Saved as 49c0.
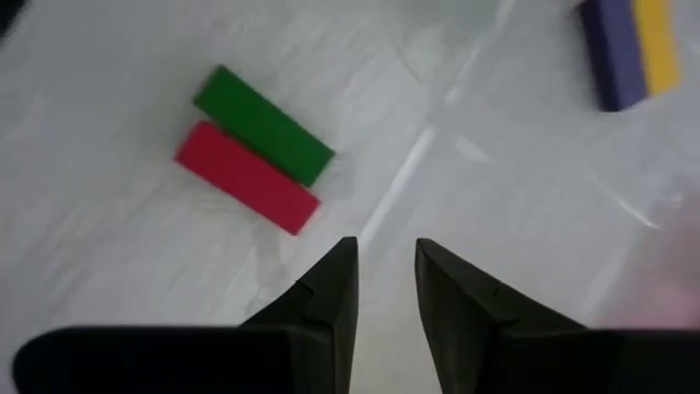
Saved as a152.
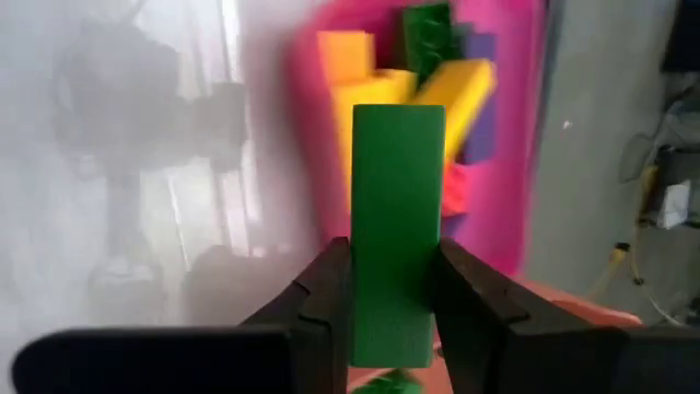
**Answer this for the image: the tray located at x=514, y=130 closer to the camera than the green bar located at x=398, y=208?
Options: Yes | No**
No

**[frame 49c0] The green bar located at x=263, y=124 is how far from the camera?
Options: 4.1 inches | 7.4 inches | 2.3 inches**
7.4 inches

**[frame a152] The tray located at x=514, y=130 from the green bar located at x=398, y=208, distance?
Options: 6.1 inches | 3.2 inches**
6.1 inches

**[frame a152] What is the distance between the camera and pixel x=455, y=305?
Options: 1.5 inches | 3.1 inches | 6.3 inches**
3.1 inches

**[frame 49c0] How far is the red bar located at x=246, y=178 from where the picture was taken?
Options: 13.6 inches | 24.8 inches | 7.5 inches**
7.5 inches

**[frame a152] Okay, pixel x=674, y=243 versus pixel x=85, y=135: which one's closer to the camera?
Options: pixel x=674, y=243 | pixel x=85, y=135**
pixel x=85, y=135

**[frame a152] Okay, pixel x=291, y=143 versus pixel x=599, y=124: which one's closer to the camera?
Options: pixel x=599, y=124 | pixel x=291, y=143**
pixel x=291, y=143

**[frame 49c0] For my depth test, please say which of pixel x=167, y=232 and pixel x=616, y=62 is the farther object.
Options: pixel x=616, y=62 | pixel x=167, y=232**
pixel x=616, y=62

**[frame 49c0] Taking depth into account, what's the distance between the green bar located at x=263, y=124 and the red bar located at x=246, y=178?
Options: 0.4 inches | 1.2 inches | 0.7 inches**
1.2 inches

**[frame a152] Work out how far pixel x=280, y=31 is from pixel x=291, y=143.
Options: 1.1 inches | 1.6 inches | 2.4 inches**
2.4 inches

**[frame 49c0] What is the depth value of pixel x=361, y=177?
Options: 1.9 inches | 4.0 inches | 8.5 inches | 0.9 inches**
8.5 inches

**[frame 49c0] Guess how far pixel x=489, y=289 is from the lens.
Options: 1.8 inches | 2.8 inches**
2.8 inches

